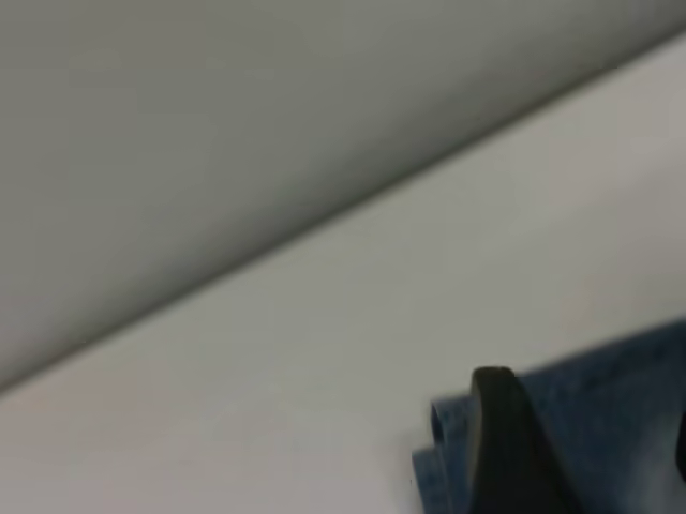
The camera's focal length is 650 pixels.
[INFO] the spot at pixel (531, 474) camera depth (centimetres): 9
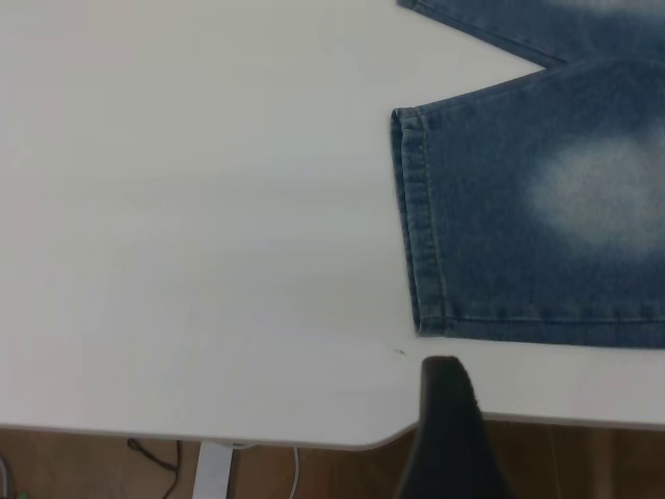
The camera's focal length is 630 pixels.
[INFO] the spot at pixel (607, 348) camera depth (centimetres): 37
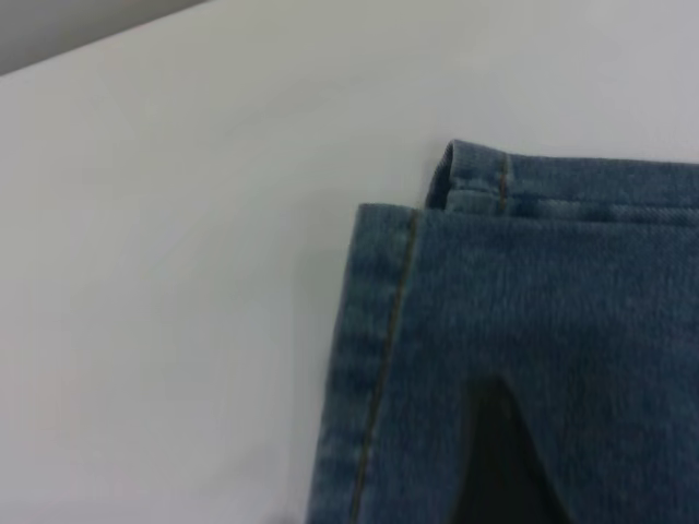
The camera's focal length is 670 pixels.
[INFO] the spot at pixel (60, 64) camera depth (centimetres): 20
